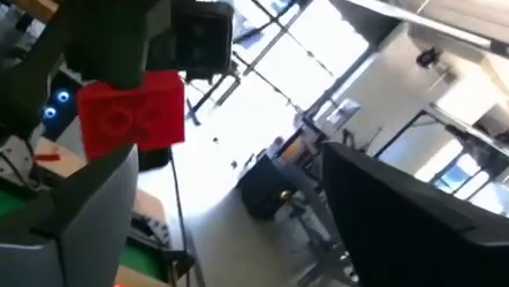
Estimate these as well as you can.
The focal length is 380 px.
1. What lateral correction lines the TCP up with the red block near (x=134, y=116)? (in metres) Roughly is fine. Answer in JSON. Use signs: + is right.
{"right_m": -0.04}
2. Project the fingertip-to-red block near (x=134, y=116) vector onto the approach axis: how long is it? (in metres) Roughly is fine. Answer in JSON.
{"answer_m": 0.06}
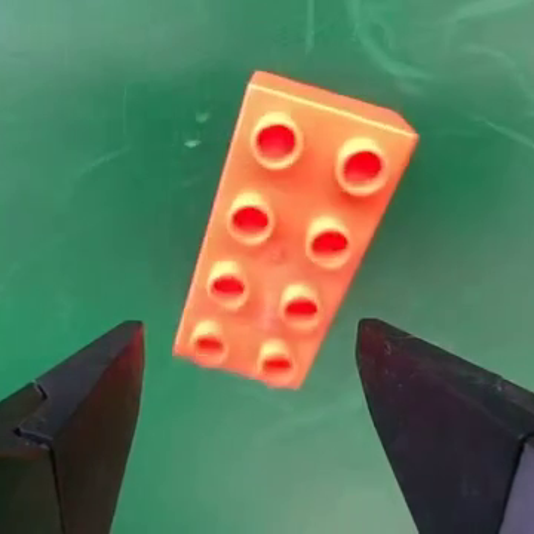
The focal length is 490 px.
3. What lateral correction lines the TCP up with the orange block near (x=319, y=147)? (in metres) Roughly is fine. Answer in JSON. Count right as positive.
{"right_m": 0.01}
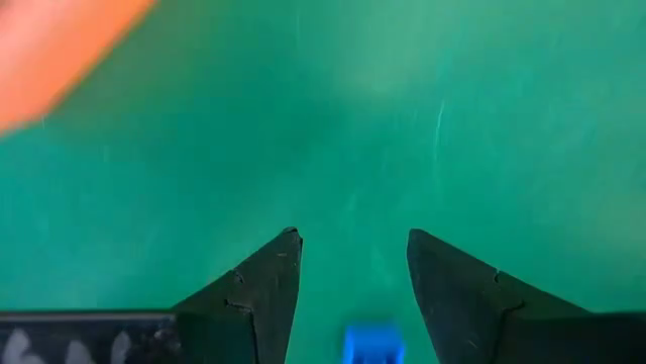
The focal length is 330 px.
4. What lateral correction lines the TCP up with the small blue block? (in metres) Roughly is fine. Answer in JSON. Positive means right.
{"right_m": 0.02}
